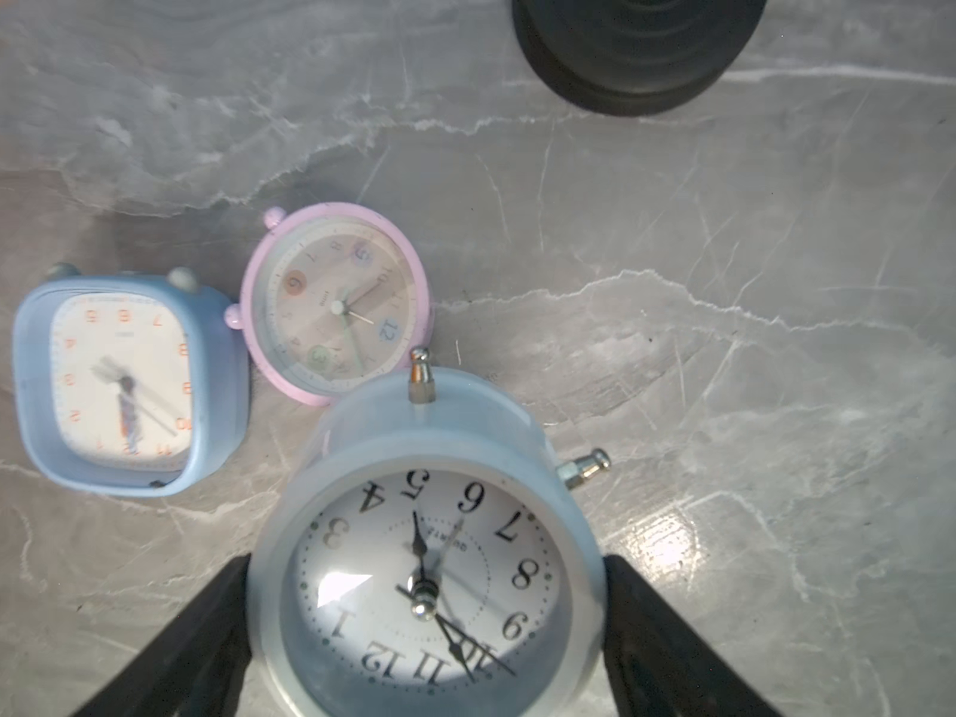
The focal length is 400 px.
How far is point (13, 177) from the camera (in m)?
0.23
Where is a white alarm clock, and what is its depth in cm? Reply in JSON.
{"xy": [429, 584], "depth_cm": 9.8}
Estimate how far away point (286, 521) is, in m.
0.09
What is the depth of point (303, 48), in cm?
21.2
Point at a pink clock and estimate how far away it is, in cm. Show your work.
Location: (330, 315)
Edges: (243, 335), (413, 249)
Apparent span = sqrt((413 - 243)^2 + (335 - 249)^2) = 191 px
Actual span ≈ 8.3 cm
Distance = focal length * actual span / apparent span = 400 * 8.3 / 191 = 17.4 cm
